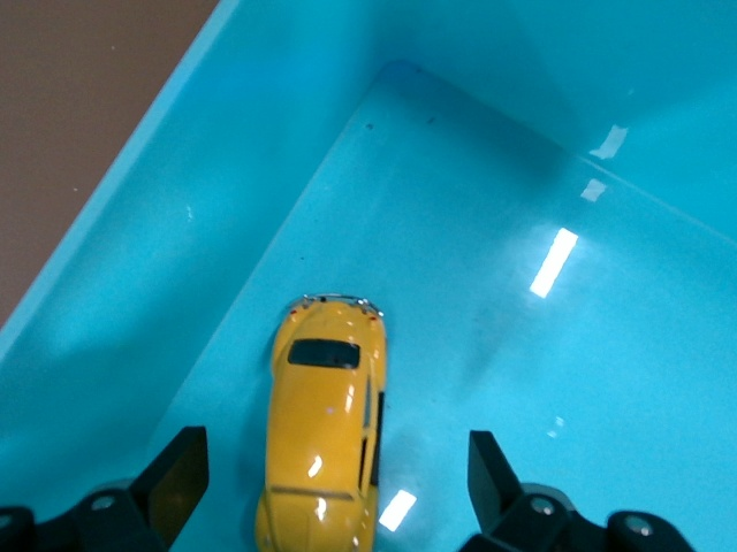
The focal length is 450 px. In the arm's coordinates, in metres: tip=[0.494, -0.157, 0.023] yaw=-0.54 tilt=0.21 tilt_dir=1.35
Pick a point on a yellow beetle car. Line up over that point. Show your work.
Yellow beetle car: at (318, 503)
Where the gripper would land: (341, 439)
Offset right in the image: about -0.007 m
Offset up in the image: about -0.021 m
Image right, in the arm's axes = (cos(yaw), sin(yaw)) = (cos(-0.54), sin(-0.54)) = (0.858, -0.514)
Image up, in the arm's axes = (-sin(yaw), cos(yaw)) = (0.514, 0.858)
Move = offset right * image right + offset up * image up = -0.007 * (0.858, -0.514) + (-0.021) * (0.514, 0.858) = (-0.017, -0.014) m
Goal = tip + move = (0.494, -0.157) + (-0.017, -0.014) = (0.477, -0.171) m
Length of the move = sqrt((-0.017)^2 + (-0.014)^2) = 0.022 m
Lined up before the move (within 0.02 m)? 0.022 >= 0.02, so no
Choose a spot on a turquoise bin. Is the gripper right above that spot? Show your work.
Turquoise bin: at (508, 171)
Where the gripper would land: (341, 439)
Offset right in the image: about 0.074 m
Offset up in the image: about 0.111 m
Image right, in the arm's axes = (cos(yaw), sin(yaw)) = (cos(-0.54), sin(-0.54)) = (0.858, -0.514)
Image up, in the arm's axes = (-sin(yaw), cos(yaw)) = (0.514, 0.858)
Move = offset right * image right + offset up * image up = 0.074 * (0.858, -0.514) + 0.111 * (0.514, 0.858) = (0.121, 0.057) m
Goal = tip + move = (0.494, -0.157) + (0.121, 0.057) = (0.615, -0.100) m
Length of the move = sqrt(0.121^2 + 0.057^2) = 0.134 m
Lined up (within 0.02 m)? 0.134 >= 0.02, so no
